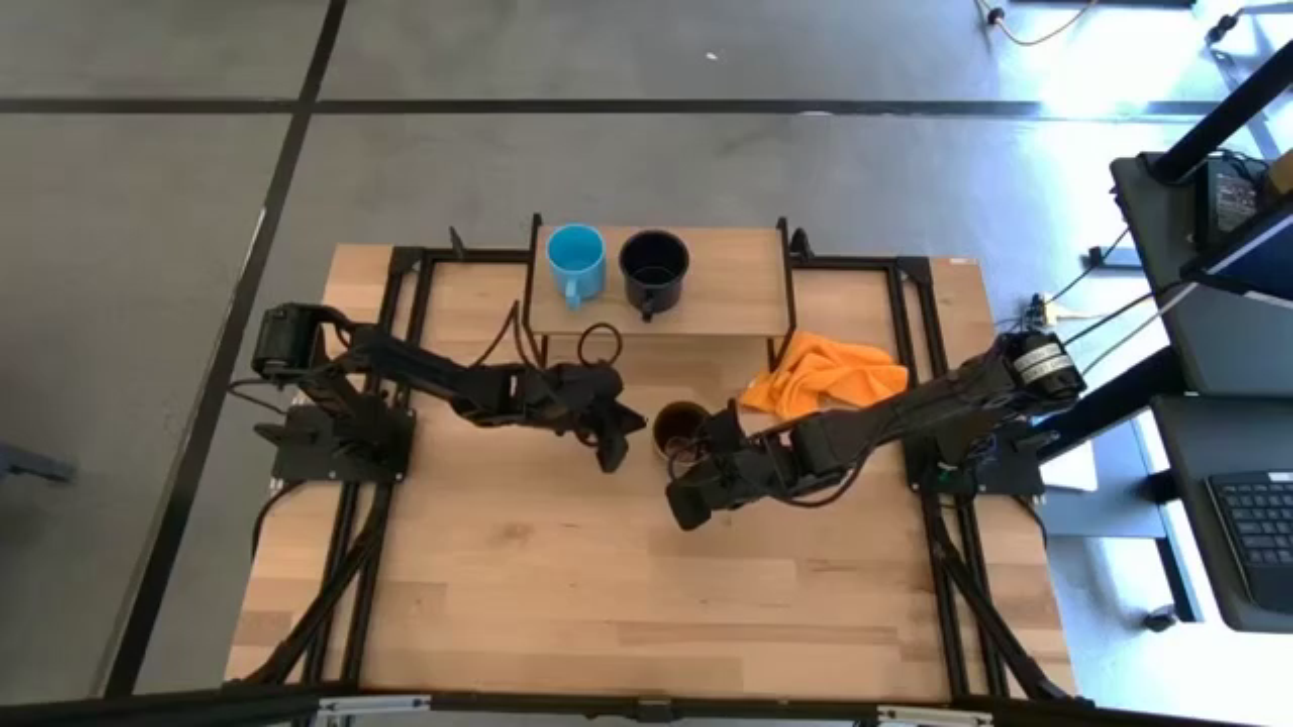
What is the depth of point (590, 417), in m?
0.91
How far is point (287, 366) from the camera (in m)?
0.69
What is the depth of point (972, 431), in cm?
86.0
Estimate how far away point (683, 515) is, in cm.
79.3
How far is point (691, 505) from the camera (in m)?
0.79
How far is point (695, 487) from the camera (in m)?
0.80
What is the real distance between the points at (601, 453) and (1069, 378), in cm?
56.0
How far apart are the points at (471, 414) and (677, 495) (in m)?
0.28
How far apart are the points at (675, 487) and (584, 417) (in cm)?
18.5
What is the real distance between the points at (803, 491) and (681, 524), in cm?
17.0
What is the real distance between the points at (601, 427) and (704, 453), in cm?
18.3
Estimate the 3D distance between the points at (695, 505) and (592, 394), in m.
0.21
